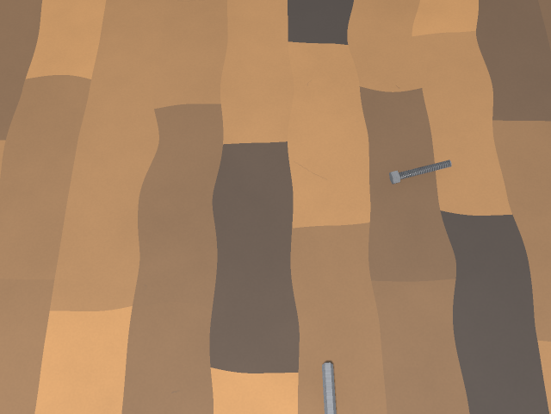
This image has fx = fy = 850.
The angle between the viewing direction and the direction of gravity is 34°.
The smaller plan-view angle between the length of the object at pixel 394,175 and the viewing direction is 75°.
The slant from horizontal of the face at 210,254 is 0°.
